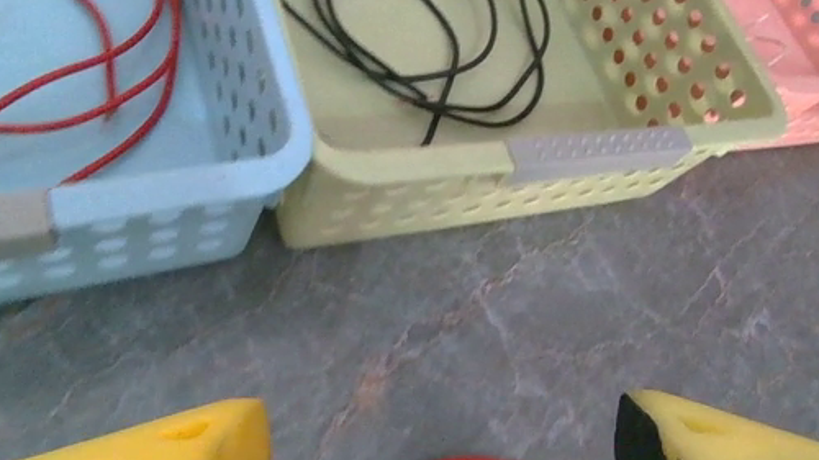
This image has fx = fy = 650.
- Would the yellow basket at 657,89 require a move to the left to line up with the stationary gripper? (yes/no)
- Yes
- Determine whether the perforated blue plastic basket at 5,234 lies to the right or left of the gripper in image coordinates.
- Left
- Is the yellow basket at 657,89 closer to the camera than the perforated blue plastic basket at 5,234? Answer closer if so, farther if not.
- Farther
- If the yellow basket at 657,89 were slid to the perforated blue plastic basket at 5,234, which way would it move in the image, down or up?
- Down
